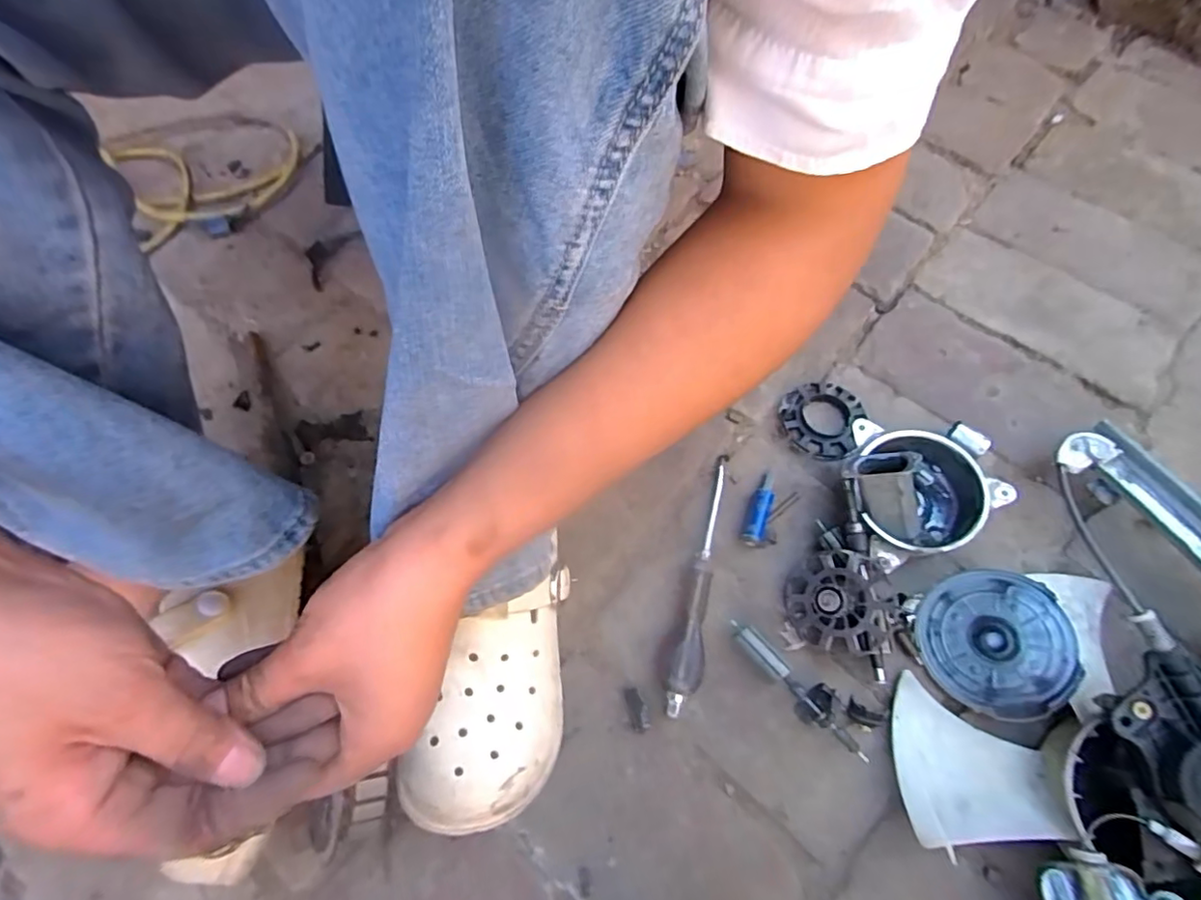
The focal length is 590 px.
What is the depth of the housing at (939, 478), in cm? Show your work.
Edge pixels: (846, 487), (1013, 487)
Real size ≈ 13.6 cm
Size in the image = 1013 − 846 = 167 px
Distance from the camera = focal length × real size ÷ size in the image = 590 × 13.6 ÷ 167 = 48.0 cm
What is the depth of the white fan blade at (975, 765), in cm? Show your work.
Edge pixels: (890, 744), (1068, 744)
Real size ≈ 12.0 cm
Size in the image = 1068 − 890 = 178 px
Distance from the camera = focal length × real size ÷ size in the image = 590 × 12.0 ÷ 178 = 39.8 cm
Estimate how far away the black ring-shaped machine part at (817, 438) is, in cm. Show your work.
Edge pixels: (777, 417), (866, 417)
Real size ≈ 8.2 cm
Size in the image = 866 − 777 = 89 px
Distance from the camera = focal length × real size ÷ size in the image = 590 × 8.2 ÷ 89 = 54.4 cm
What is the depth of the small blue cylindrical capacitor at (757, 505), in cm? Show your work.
Edge pixels: (765, 472), (755, 547)
Real size ≈ 6.4 cm
Size in the image = √((765 − 755)² + (547 − 472)²) = 76 px
Distance from the camera = focal length × real size ÷ size in the image = 590 × 6.4 ÷ 76 = 49.7 cm
